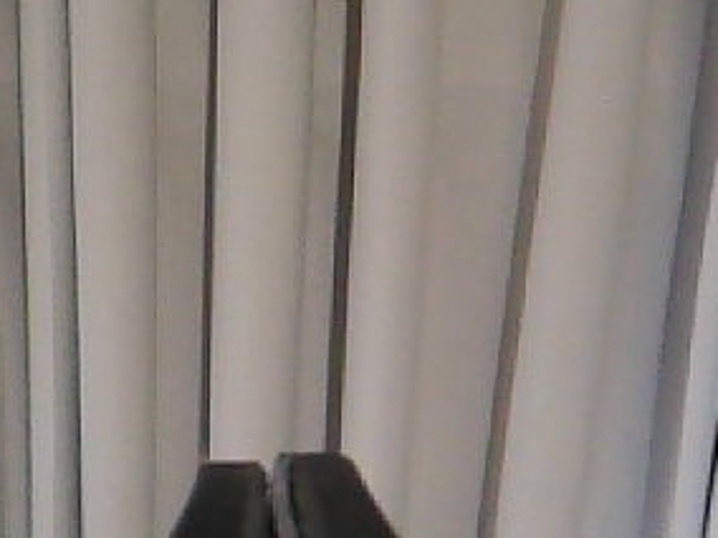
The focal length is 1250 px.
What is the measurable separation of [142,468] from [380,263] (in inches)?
10.52

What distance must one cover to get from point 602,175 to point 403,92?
0.18 m

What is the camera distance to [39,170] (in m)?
0.95

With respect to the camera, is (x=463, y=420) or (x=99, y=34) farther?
(x=463, y=420)

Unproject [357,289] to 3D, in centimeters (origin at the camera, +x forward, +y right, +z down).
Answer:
(102.4, 0.0, 1.7)

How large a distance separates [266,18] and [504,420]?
0.41 meters

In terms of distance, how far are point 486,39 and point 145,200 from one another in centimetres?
30.2

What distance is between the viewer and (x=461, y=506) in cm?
113.2

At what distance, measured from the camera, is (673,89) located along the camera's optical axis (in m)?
1.05

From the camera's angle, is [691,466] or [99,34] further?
[691,466]

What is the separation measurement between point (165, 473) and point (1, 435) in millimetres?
145

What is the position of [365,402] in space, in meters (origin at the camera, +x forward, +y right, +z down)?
(1.049, 0.006, 0.112)

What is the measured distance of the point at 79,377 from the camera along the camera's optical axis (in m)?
1.02

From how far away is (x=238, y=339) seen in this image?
101.8 cm

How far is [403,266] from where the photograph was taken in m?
1.02

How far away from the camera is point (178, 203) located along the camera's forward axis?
3.331 ft

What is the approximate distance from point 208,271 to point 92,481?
0.20 meters

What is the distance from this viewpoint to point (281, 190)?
3.252 ft

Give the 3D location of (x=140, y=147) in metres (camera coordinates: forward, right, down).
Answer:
(0.954, -0.168, -0.094)

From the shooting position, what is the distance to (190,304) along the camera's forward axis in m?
1.05
